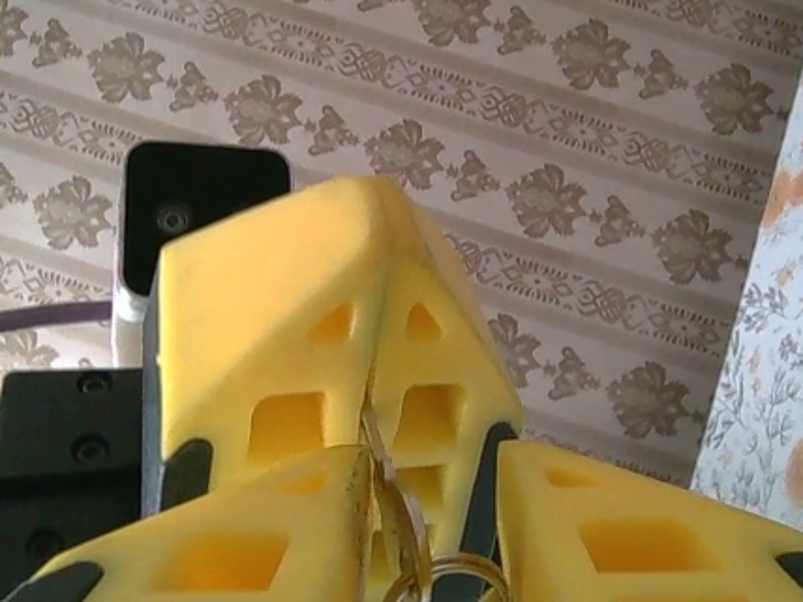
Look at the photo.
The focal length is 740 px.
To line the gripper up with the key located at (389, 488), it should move 0.6 centimeters to the left and 0.4 centimeters down.
